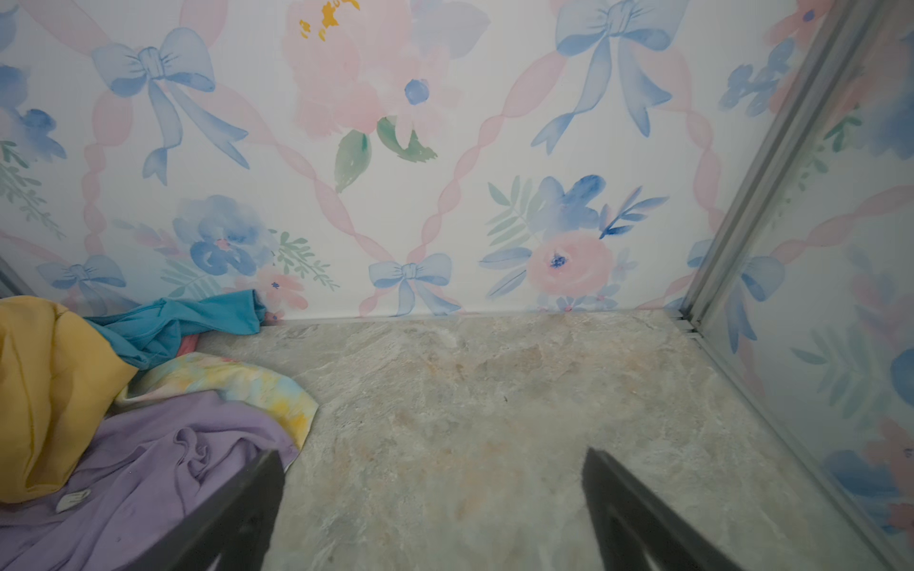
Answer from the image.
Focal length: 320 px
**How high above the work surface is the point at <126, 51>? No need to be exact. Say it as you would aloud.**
Three hundred seventy-nine millimetres

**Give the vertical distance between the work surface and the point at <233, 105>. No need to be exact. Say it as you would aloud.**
Three hundred twenty millimetres

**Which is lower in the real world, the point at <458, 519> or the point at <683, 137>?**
The point at <458, 519>

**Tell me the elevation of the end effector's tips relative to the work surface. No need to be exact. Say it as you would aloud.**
Two hundred eighty-five millimetres

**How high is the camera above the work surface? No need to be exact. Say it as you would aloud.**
Three hundred eighty-two millimetres

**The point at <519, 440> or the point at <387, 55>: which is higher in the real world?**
The point at <387, 55>

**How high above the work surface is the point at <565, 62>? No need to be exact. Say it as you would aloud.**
Three hundred forty-eight millimetres

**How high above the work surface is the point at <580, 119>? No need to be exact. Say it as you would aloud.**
Two hundred eighty-seven millimetres

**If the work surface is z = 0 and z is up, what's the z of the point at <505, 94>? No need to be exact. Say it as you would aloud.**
Three hundred eighteen millimetres

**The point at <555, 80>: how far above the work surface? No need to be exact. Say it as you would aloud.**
Three hundred thirty-one millimetres

